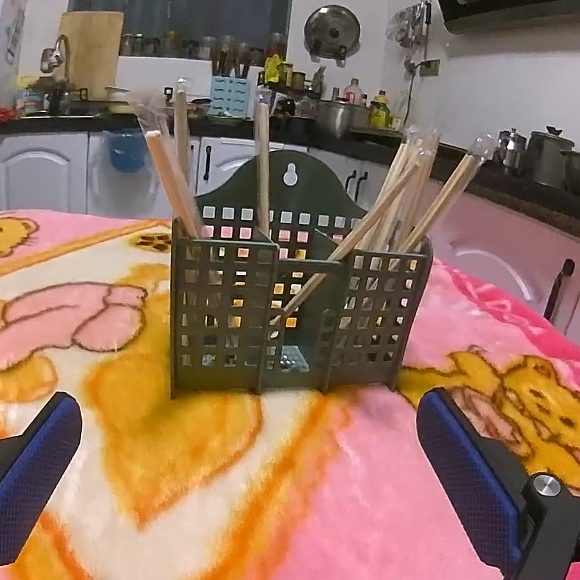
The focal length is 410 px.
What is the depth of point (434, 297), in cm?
49.6
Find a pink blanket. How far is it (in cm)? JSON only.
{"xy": [226, 548], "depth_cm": 16.5}
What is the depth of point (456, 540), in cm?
16.7
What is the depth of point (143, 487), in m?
0.193
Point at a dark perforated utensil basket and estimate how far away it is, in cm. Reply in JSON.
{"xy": [234, 279], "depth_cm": 25.0}
